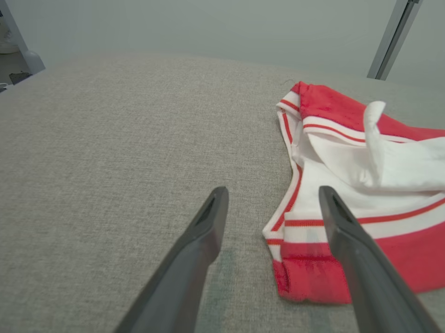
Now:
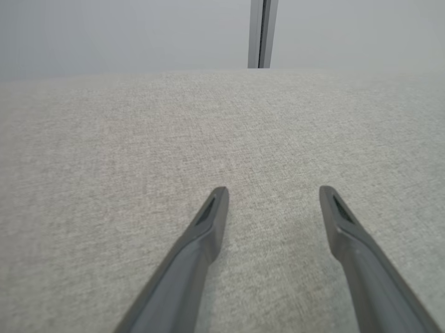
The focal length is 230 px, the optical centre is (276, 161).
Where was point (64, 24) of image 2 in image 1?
[250, 24]
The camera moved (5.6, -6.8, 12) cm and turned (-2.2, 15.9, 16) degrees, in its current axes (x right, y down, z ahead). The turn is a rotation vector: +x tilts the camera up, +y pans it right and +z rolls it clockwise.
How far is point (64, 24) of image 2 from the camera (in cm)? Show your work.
Match in image 1: (250, 24)
Lens distortion: too large to triangulate
Depth: about 35.4 cm
